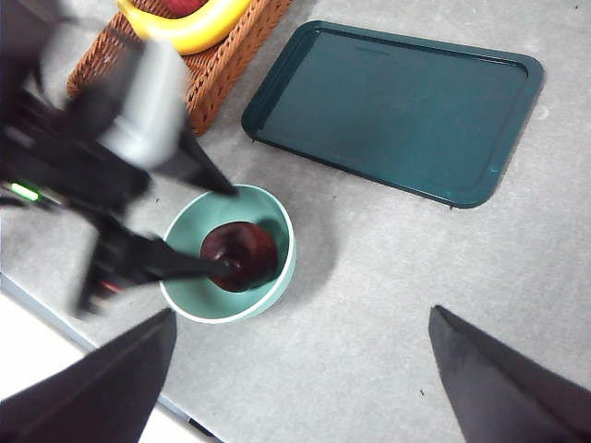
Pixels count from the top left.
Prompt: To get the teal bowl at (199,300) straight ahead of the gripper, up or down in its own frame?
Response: down

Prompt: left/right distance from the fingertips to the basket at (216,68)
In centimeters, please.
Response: left by 8.7

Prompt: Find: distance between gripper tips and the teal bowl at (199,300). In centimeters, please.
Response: 24.1

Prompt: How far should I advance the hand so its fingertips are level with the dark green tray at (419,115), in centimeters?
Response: 30.0

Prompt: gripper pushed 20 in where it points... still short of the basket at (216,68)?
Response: Nope.

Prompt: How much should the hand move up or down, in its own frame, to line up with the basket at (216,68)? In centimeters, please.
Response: up by 6.2

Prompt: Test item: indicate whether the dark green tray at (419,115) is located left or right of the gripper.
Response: right

